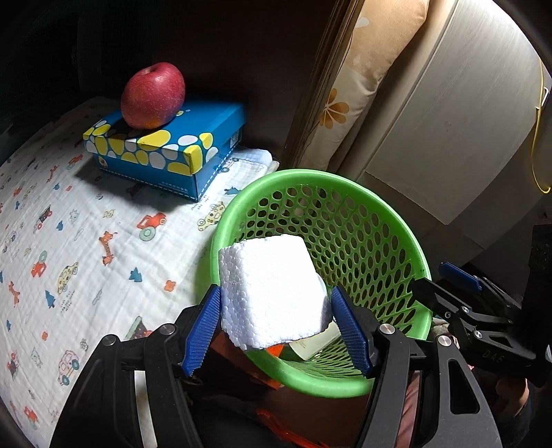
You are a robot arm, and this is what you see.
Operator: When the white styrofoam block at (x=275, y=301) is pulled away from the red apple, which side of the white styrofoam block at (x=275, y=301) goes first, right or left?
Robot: right
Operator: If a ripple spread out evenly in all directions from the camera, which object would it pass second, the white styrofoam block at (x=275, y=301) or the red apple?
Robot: the red apple
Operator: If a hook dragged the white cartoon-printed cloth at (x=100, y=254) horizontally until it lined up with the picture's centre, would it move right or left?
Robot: right
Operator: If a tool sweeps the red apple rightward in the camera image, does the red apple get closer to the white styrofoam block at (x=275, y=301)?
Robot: yes
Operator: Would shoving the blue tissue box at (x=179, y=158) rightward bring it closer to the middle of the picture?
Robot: yes
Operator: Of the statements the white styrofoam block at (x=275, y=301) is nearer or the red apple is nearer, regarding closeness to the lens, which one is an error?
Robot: the red apple is nearer
